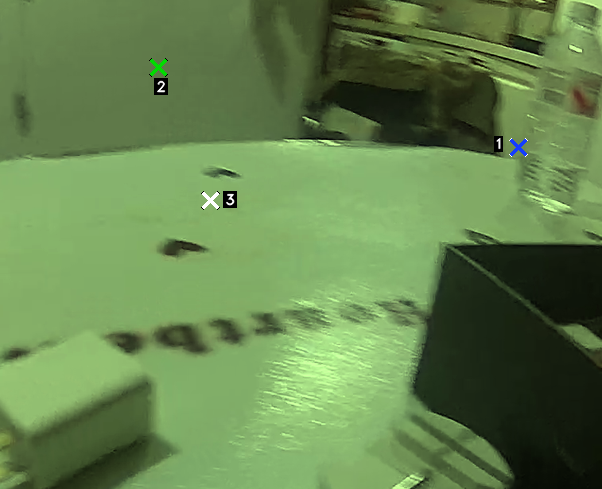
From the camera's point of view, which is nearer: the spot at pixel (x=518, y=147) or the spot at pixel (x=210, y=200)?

spot at pixel (x=210, y=200)

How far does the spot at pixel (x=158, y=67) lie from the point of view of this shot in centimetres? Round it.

110

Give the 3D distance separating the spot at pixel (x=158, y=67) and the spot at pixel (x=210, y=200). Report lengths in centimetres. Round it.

75

